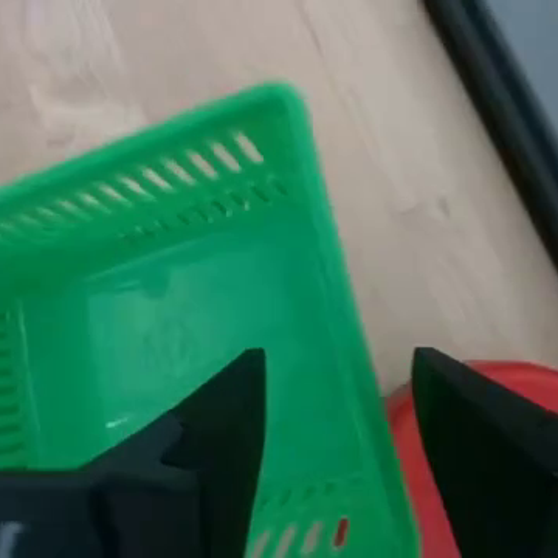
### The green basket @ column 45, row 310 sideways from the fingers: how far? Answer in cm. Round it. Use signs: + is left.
11

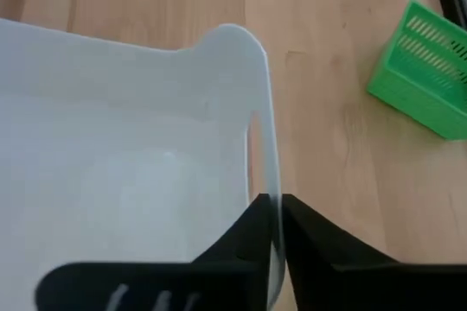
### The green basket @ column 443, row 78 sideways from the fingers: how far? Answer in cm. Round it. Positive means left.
-25

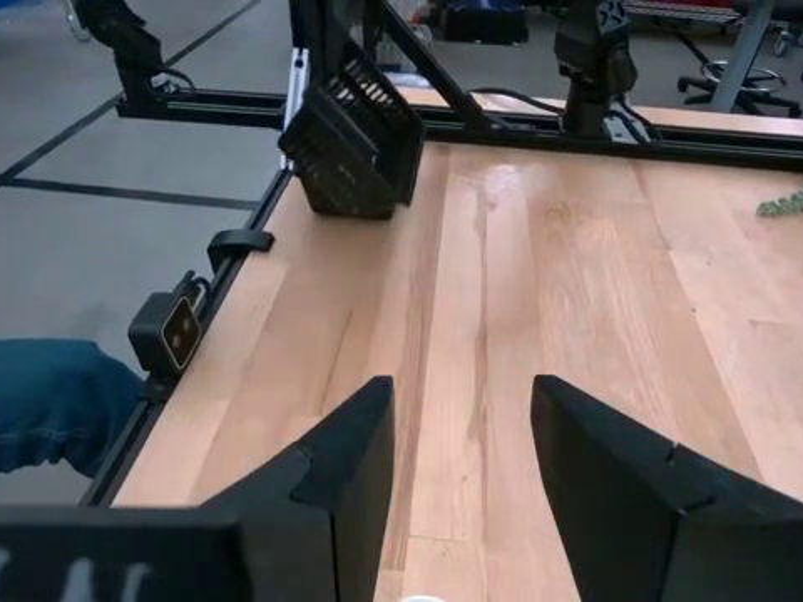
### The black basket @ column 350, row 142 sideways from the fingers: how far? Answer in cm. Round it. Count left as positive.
7

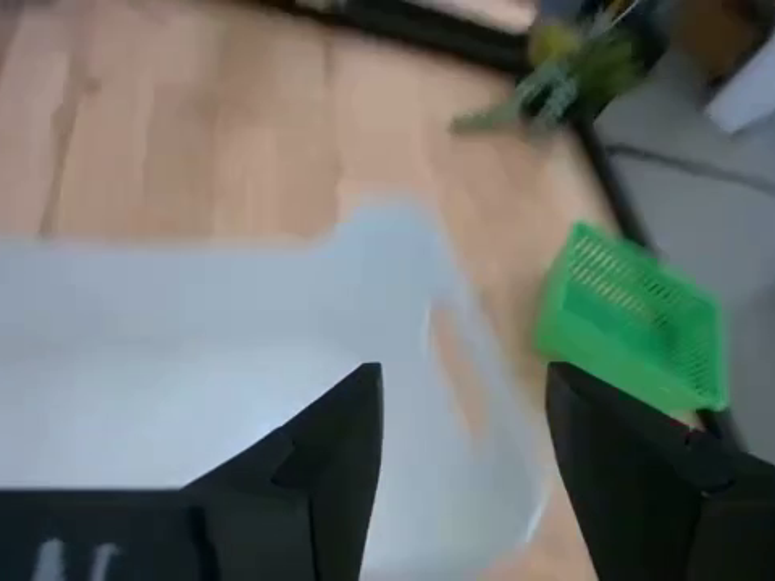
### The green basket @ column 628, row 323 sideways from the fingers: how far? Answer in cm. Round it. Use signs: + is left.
-18

